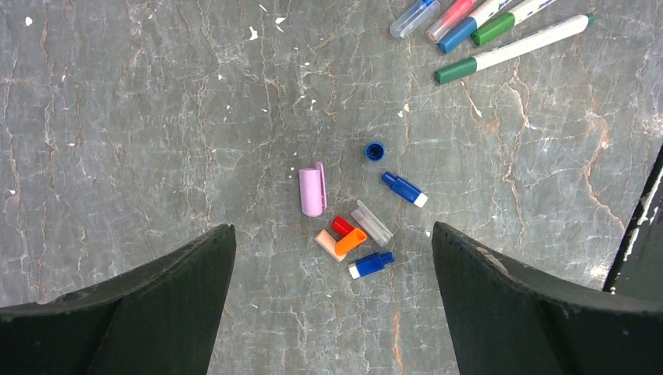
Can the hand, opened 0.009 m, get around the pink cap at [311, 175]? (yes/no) no
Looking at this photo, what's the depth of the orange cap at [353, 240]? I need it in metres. about 0.283 m
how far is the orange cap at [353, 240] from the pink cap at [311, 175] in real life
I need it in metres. about 0.064 m
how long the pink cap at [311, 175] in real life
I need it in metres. about 0.040 m
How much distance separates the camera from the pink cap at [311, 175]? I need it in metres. about 0.277 m
